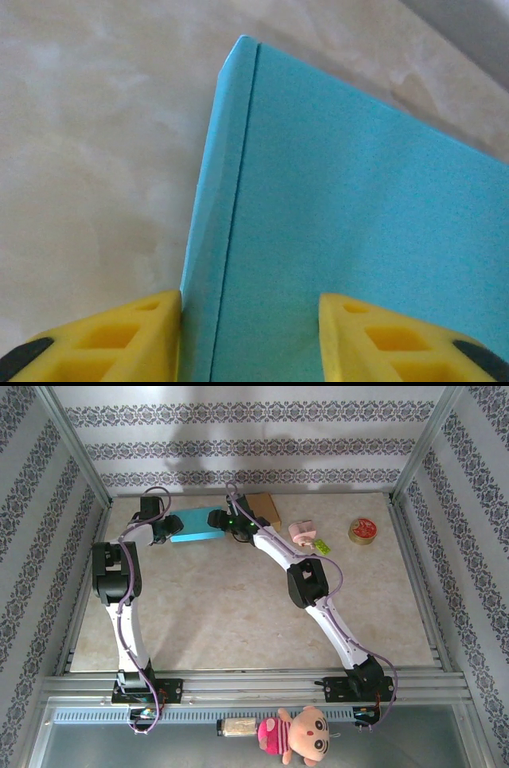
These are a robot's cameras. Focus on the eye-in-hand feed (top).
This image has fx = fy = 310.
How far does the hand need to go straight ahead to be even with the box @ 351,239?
Roughly 0.026 m.
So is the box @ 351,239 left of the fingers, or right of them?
Looks like right.
